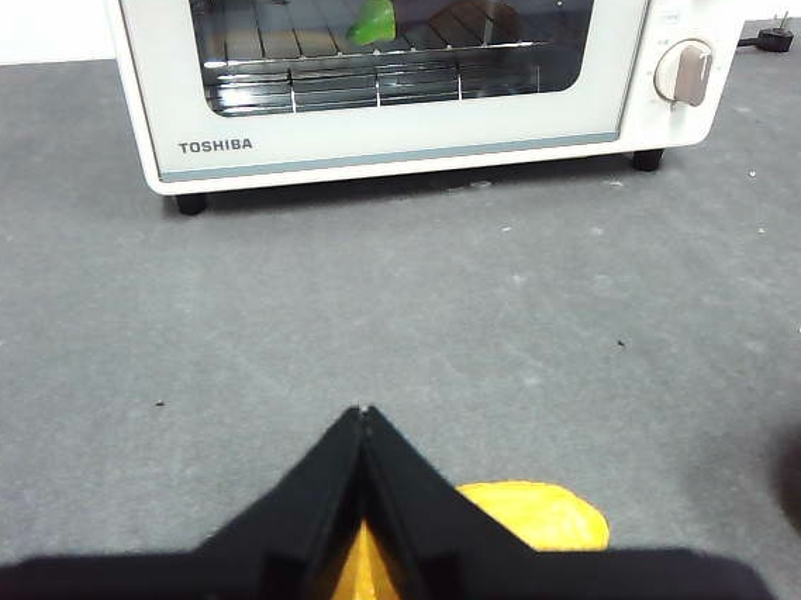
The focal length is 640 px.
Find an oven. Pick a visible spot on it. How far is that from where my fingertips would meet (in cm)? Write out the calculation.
Where the fingertips would meet: at (366, 452), depth ≈ 12.3 cm
Oven: at (439, 65), depth ≈ 37.3 cm
Forward = object depth − fingertip depth = 37.3 − 12.3 = 25.0 cm
Right of the fingertips ≈ 4.5 cm
Down from the fingertips ≈ -16.6 cm
Straight-line distance = √(forward² + right² + down²) = √(25.0² + 4.5² + (-16.6)²) = 30.3 cm
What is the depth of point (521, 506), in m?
0.158
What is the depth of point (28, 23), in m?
0.666
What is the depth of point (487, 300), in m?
0.343
